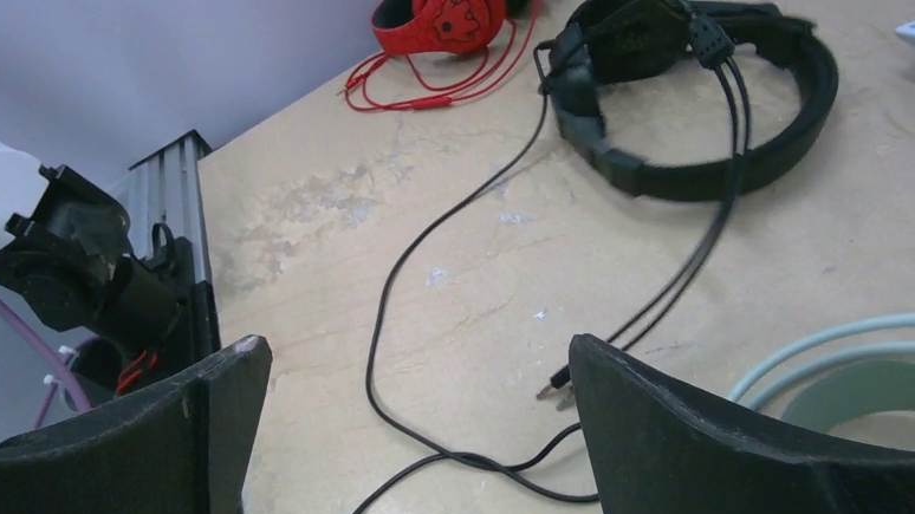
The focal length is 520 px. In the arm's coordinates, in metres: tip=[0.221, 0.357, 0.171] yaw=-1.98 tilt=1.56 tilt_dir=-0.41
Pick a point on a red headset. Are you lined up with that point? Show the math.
Red headset: at (419, 26)
Going straight down, the gripper lands at: (531, 496)
Gap right in the image ≈ -0.037 m
Gap up in the image ≈ 0.408 m
Image right, in the arm's axes = (cos(yaw), sin(yaw)) = (cos(-1.98), sin(-1.98)) = (-0.398, -0.917)
Image up, in the arm's axes = (-sin(yaw), cos(yaw)) = (0.917, -0.398)
Move = gap right × image right + gap up × image up = -0.037 × (-0.398, -0.917) + 0.408 × (0.917, -0.398) = (0.389, -0.128) m
Target = tip + move = (0.221, 0.357) + (0.389, -0.128) = (0.610, 0.229) m
Length of the move = √(0.389² + (-0.128)²) = 0.410 m
Lined up (within 0.02 m)? 0.410 ≥ 0.02, so no
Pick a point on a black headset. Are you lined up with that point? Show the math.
Black headset: at (621, 44)
Going straight down, the gripper lands at: (531, 496)
Gap right in the image ≈ 0.112 m
Gap up in the image ≈ 0.269 m
Image right, in the arm's axes = (cos(yaw), sin(yaw)) = (cos(-1.98), sin(-1.98)) = (-0.398, -0.917)
Image up, in the arm's axes = (-sin(yaw), cos(yaw)) = (0.917, -0.398)
Move = gap right × image right + gap up × image up = 0.112 × (-0.398, -0.917) + 0.269 × (0.917, -0.398) = (0.202, -0.210) m
Target = tip + move = (0.221, 0.357) + (0.202, -0.210) = (0.423, 0.147) m
Length of the move = √(0.202² + (-0.210)²) = 0.291 m
Lined up (within 0.02 m)? 0.291 ≥ 0.02, so no
